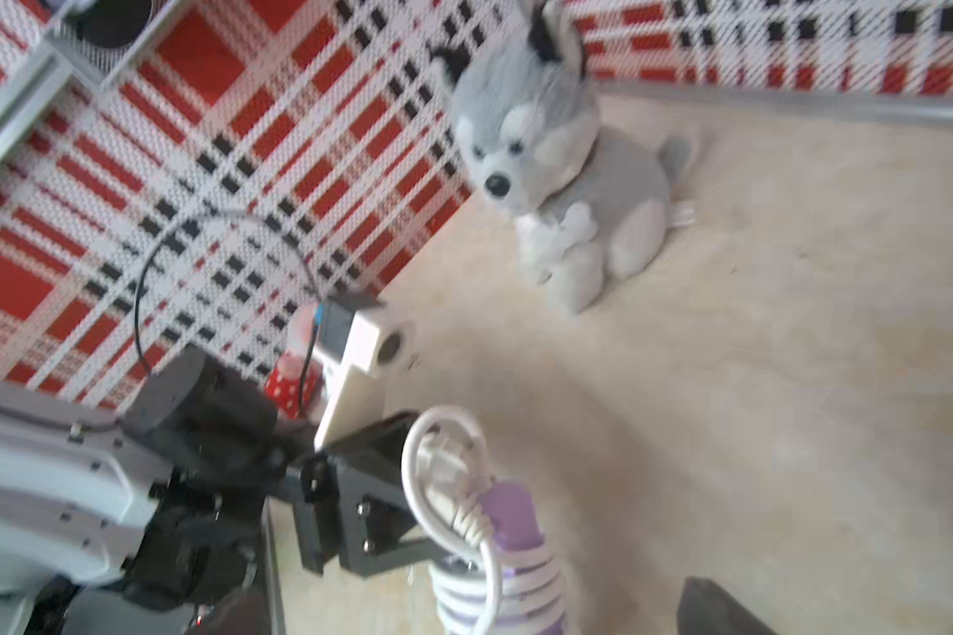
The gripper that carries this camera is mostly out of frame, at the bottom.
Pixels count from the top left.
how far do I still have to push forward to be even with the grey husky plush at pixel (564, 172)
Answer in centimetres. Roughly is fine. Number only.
31

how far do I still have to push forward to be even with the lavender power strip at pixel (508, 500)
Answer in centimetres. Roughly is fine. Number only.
11

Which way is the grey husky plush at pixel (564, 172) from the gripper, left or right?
right

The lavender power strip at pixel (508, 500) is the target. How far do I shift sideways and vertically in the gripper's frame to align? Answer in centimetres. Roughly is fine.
2 to the right, 7 down

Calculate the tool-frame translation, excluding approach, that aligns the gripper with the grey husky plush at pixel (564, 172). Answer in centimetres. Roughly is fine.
7 to the right, 7 up

